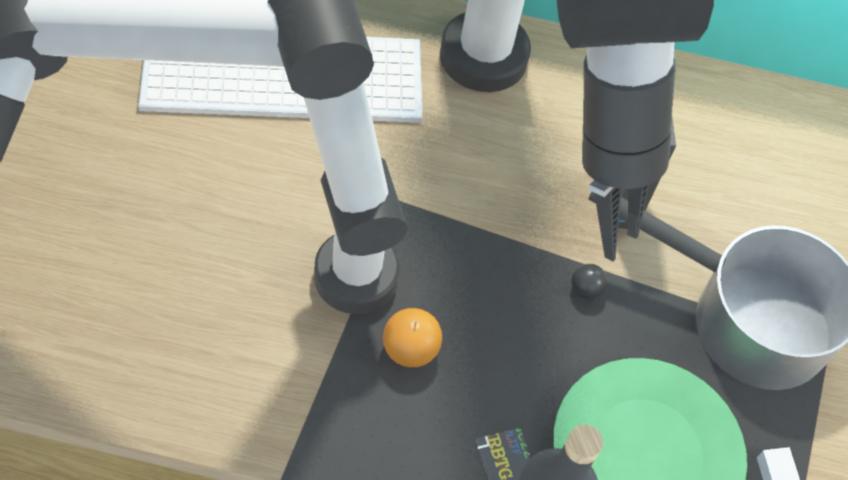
> Depth estimate for the ball near (589, 281), please.
roughly 1.46 meters
> Depth estimate for the pot near (768, 300), please.
roughly 1.51 meters
> Depth estimate for the spot at (555, 432), please.
roughly 1.38 meters
